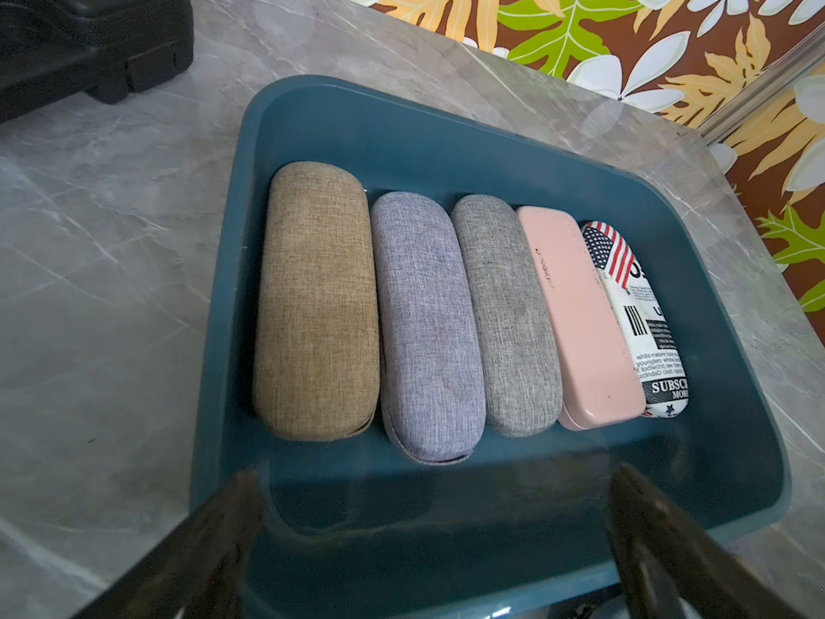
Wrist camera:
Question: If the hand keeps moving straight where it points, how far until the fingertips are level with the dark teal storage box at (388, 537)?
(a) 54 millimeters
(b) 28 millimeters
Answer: (a)

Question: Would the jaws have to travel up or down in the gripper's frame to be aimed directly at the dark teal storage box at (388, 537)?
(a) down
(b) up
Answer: (a)

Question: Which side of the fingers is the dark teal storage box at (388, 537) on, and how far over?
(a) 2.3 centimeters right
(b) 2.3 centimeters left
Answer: (b)

